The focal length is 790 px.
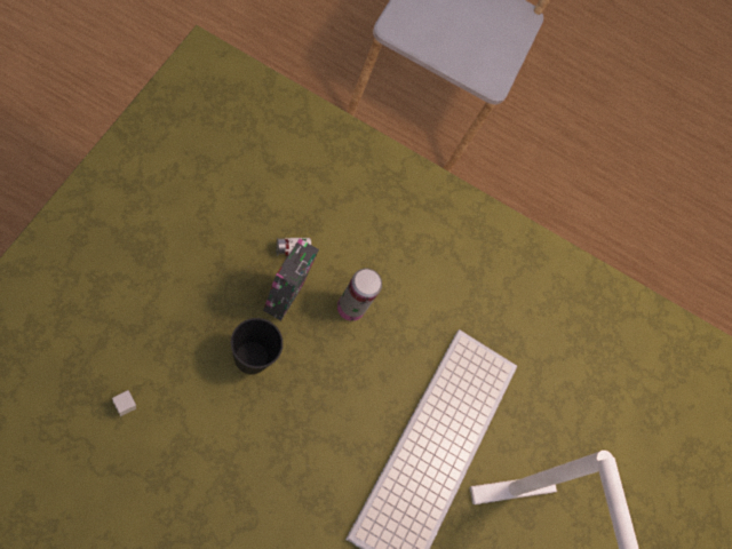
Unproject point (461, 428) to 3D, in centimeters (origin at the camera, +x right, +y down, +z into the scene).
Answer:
(17.0, 27.5, 140.3)

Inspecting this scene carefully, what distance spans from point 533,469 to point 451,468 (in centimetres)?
16.3

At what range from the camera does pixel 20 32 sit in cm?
252.3

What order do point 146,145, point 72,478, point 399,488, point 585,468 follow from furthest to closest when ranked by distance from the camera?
point 146,145 → point 399,488 → point 72,478 → point 585,468

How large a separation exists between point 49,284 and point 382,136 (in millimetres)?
706

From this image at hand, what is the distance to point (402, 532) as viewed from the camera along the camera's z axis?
4.293 ft

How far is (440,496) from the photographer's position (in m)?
1.35

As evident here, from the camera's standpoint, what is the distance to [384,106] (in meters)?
2.75

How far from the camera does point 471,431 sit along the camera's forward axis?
140.5 centimetres

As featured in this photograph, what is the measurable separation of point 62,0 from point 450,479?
211.5 cm

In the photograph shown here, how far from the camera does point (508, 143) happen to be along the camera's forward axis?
9.262ft

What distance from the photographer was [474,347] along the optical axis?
1.47 meters

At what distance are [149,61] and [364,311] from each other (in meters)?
1.58

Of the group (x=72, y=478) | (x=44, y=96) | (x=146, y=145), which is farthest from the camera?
(x=44, y=96)

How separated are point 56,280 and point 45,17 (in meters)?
1.57

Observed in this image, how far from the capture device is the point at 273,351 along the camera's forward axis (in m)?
1.35

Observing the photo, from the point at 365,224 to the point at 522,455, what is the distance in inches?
20.61

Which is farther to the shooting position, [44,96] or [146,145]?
[44,96]

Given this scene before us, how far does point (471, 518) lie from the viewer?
4.471ft

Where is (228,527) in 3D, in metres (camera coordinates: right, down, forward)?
(-0.221, 0.407, 1.263)

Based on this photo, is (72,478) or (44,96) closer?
(72,478)

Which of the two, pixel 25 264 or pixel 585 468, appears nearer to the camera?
pixel 585 468

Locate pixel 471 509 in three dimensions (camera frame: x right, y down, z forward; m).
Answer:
(0.184, 0.409, 1.369)
